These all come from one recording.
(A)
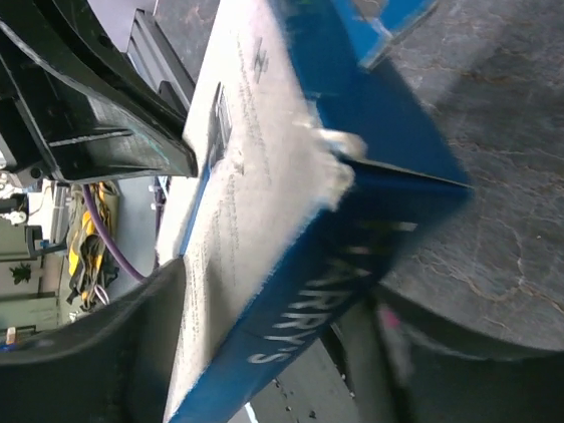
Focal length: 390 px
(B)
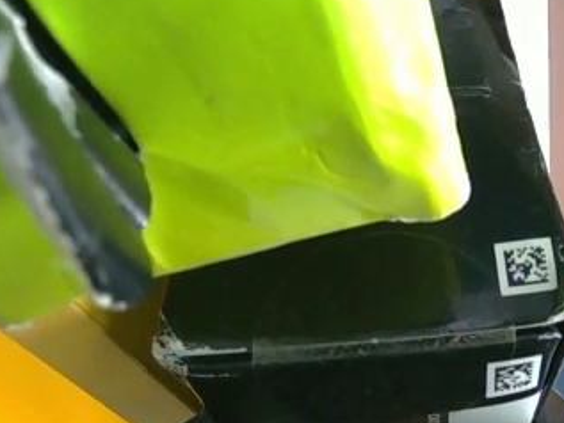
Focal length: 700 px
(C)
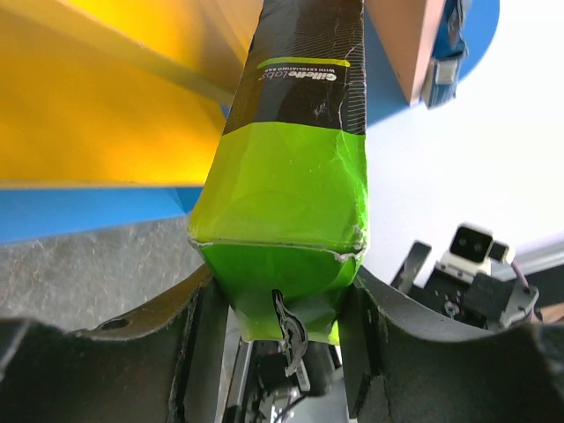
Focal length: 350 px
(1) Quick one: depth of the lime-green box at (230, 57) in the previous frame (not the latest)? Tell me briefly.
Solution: It's roughly 52 millimeters from the lens.
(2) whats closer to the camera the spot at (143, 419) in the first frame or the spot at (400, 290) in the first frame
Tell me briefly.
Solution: The spot at (143, 419) in the first frame, by the look of it.
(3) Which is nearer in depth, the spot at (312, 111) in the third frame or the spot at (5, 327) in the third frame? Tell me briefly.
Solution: The spot at (5, 327) in the third frame is closest.
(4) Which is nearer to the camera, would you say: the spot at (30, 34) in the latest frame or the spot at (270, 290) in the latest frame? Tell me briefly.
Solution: The spot at (270, 290) in the latest frame is nearer the lens.
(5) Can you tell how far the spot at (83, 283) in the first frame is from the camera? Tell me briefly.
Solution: Estimated at 693 millimeters.
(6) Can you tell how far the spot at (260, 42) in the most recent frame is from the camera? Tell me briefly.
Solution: I'd say 133 millimeters.
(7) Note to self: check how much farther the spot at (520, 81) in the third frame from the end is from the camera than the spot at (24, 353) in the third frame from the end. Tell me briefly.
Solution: Around 111 millimeters deeper.
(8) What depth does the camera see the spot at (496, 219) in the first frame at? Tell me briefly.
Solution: Close to 180 millimeters.
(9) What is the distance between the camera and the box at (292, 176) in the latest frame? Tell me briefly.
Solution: It's 98 millimeters away.
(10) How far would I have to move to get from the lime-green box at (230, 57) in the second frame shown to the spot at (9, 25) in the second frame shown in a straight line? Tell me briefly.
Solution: About 14 millimeters, straight-line.
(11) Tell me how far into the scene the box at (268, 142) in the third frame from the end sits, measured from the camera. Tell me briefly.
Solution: Roughly 99 millimeters.
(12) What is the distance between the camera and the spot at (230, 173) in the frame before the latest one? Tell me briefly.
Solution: I'd estimate 62 millimeters.
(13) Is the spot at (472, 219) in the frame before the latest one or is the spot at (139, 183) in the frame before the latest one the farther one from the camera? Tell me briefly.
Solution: The spot at (472, 219) in the frame before the latest one, it's more distant.
